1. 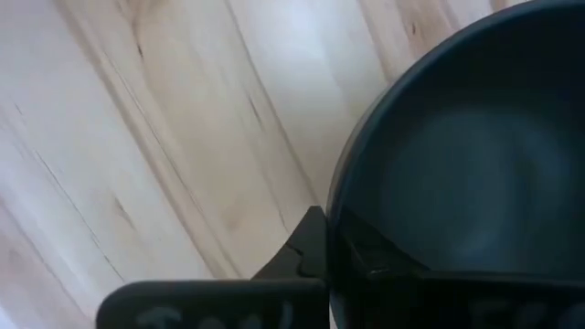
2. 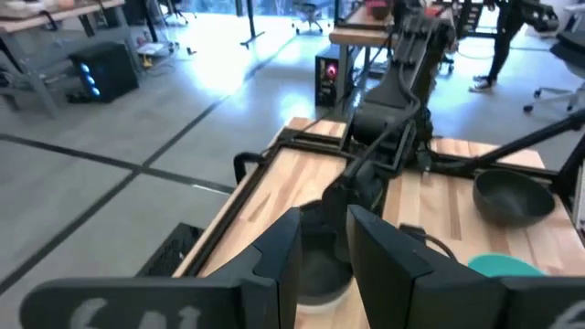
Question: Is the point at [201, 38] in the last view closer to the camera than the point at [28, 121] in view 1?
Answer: no

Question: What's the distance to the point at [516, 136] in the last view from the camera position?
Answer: approx. 241.4 cm

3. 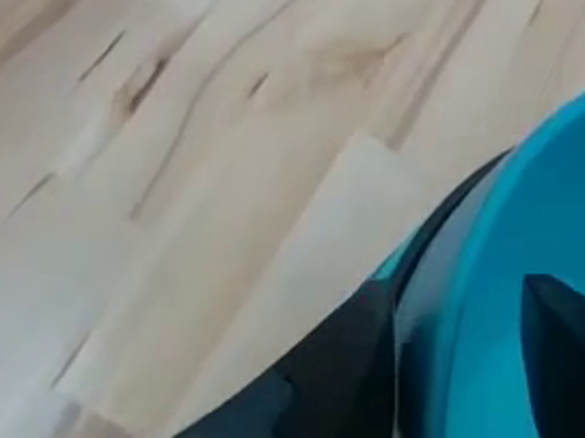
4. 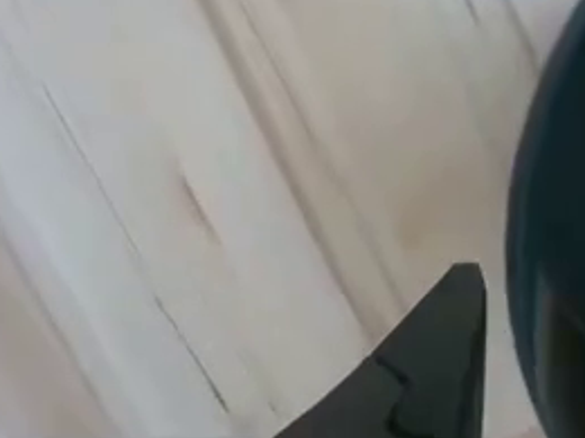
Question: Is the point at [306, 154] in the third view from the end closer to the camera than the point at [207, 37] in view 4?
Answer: no

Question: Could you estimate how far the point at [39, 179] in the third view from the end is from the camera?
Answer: approx. 221.7 cm

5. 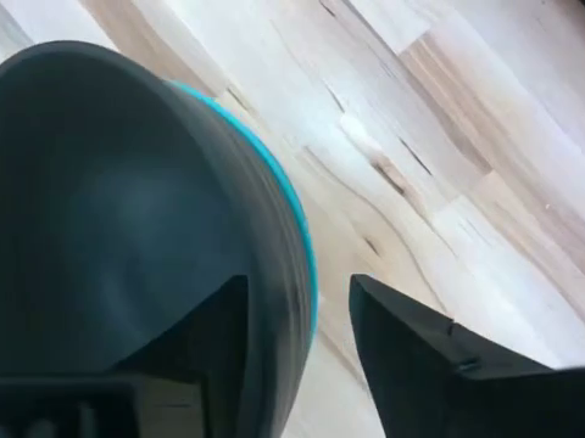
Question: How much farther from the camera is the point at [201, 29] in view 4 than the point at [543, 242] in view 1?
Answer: 5.2 cm

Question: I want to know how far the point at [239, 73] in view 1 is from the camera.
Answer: approx. 14.8 cm

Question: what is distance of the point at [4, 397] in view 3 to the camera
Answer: approx. 24.9 cm

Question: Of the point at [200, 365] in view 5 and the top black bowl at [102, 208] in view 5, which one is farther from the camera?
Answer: the top black bowl at [102, 208] in view 5

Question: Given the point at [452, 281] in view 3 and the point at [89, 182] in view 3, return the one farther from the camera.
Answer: the point at [89, 182] in view 3

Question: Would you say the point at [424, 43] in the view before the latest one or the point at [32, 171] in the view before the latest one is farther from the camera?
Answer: the point at [32, 171] in the view before the latest one

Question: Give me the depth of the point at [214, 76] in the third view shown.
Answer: approx. 29.6 cm

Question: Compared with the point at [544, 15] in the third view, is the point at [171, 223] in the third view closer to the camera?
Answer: yes

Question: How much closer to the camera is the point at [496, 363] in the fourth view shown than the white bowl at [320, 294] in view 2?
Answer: 26.4 cm

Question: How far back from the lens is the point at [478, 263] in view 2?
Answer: approx. 50.1 cm

